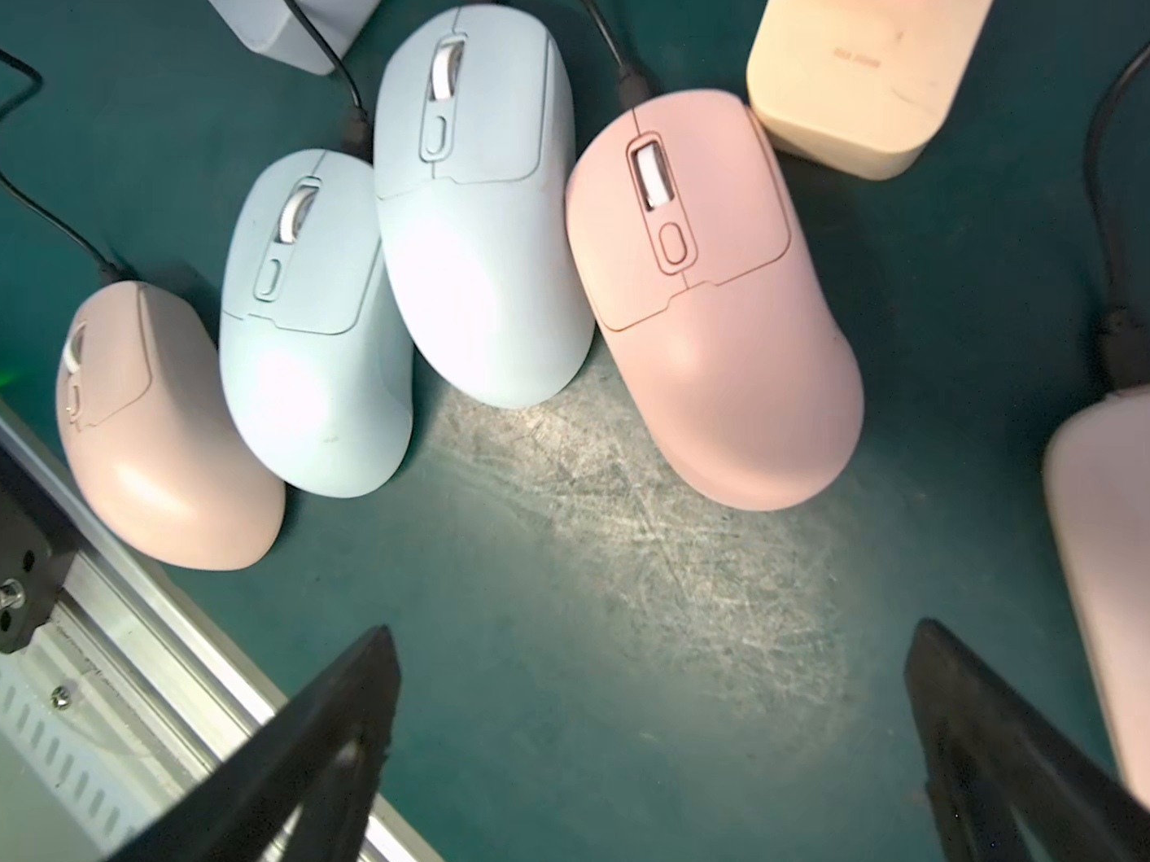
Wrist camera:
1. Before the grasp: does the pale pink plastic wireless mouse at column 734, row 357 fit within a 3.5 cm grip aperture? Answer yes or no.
no
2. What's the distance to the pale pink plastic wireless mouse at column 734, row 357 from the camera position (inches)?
5.4 in
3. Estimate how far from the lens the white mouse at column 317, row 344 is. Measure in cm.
16.4 cm
